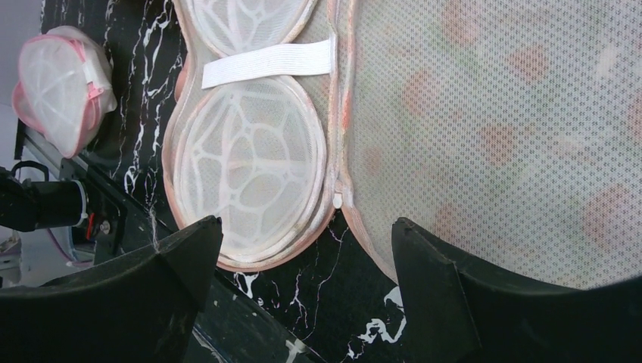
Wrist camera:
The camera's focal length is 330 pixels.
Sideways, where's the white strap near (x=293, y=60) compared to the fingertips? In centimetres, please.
That's 1.0 centimetres left.

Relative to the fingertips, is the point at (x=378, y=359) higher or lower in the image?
In the image, the point at (x=378, y=359) appears lower than the fingertips.

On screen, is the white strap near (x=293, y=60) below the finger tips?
No.

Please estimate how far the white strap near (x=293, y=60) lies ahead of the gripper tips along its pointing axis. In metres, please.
Approx. 0.136 metres.

